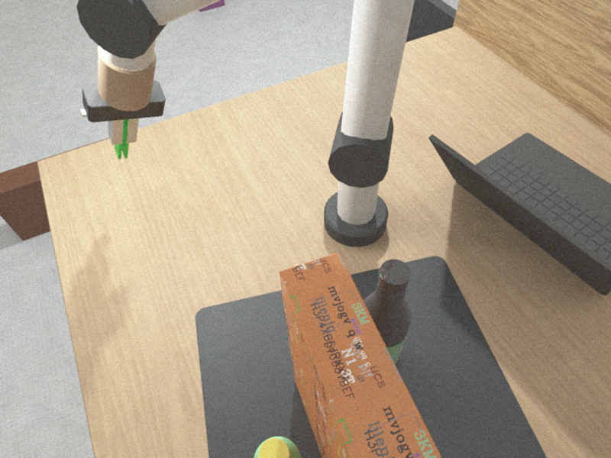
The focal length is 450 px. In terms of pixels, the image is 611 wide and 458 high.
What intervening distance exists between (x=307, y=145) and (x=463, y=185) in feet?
1.01

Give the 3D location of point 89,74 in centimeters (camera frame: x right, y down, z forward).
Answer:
(-118.5, -85.0, 248.8)

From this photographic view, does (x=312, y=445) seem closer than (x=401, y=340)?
No

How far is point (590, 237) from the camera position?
0.73 meters

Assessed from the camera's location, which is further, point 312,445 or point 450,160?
point 450,160

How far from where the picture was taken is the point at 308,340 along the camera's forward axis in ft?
1.17

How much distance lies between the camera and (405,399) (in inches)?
12.85

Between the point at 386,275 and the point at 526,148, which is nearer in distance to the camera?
the point at 386,275

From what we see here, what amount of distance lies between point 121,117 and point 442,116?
627mm

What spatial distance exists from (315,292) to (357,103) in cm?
27.2

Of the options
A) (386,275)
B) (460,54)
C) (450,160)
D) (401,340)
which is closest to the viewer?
(386,275)

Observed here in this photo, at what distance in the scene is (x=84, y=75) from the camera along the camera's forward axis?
248.5 cm

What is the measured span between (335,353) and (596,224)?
0.61 m

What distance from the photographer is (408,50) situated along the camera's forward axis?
1096 mm

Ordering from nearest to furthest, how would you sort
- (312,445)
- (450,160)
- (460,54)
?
1. (312,445)
2. (450,160)
3. (460,54)

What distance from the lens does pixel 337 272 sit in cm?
39.3

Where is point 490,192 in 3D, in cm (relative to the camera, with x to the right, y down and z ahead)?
(27.2, -5.3, 66.5)

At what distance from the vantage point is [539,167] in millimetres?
829

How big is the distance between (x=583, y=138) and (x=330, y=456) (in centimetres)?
79.3

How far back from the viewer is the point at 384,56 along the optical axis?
49.5 centimetres

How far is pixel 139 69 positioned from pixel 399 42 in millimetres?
322

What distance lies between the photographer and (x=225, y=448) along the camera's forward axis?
568mm

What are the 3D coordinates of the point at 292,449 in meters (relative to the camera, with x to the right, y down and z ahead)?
(-0.014, 0.230, 0.472)
